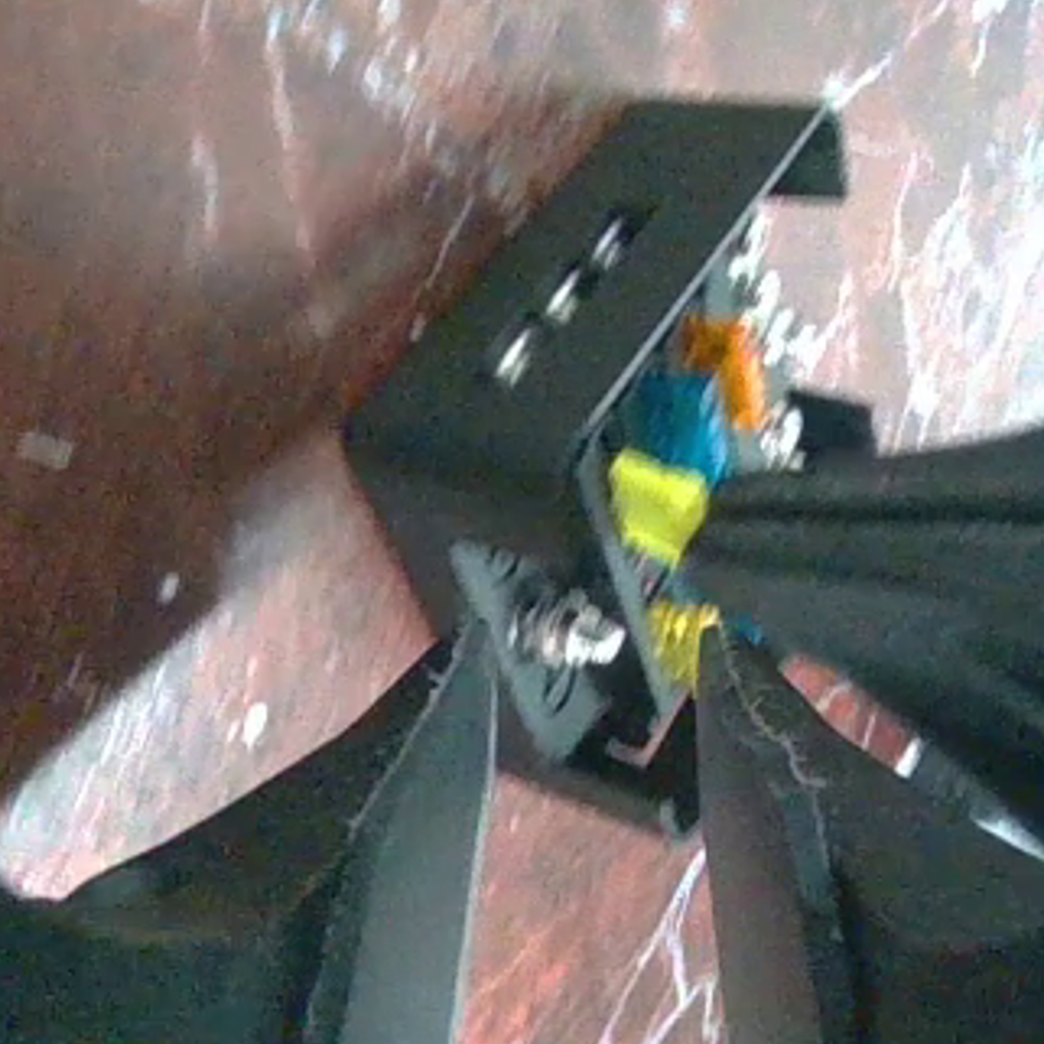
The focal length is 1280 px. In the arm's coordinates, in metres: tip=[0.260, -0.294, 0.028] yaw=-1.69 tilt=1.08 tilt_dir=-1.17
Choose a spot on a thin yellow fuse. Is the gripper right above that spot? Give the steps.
Thin yellow fuse: at (655, 499)
Where the gripper would land: (342, 572)
Error right in the image: about 0.023 m
Error up in the image: about 0.009 m
Image right, in the arm's axes = (cos(yaw), sin(yaw)) = (cos(-1.69), sin(-1.69)) = (-0.119, -0.993)
Image up, in the arm's axes = (-sin(yaw), cos(yaw)) = (0.993, -0.119)
Move = error right * image right + error up * image up = 0.023 * (-0.119, -0.993) + 0.009 * (0.993, -0.119) = (0.006, -0.024) m
New position = tip + move = (0.260, -0.294) + (0.006, -0.024) = (0.266, -0.318) m
Distance to move = sqrt(0.006^2 + (-0.024)^2) = 0.025 m
Lined up (within 0.02 m)? 0.025 >= 0.02, so no
